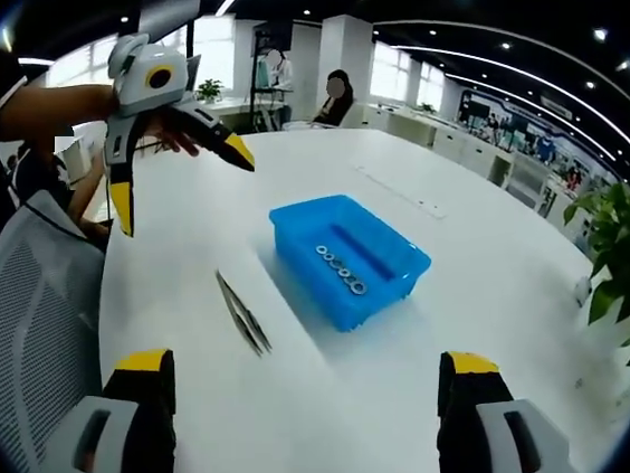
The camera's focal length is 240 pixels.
> Of point column 169, row 341 and point column 305, row 173, which one is farther from the camera?
point column 305, row 173
> Give me the depth of point column 466, row 300. Report lengths in cm. Digits only.
26.1
> Has point column 159, row 130 got more than 10cm of space between it and the camera? Return a boolean.
true
